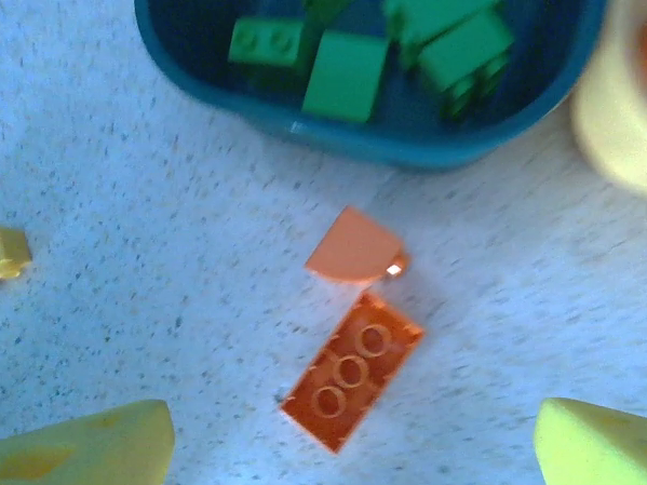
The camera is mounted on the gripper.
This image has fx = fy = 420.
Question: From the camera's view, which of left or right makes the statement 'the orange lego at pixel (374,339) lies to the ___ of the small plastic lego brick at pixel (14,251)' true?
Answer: right

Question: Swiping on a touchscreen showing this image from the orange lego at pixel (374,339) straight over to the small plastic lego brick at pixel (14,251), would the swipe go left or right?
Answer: left

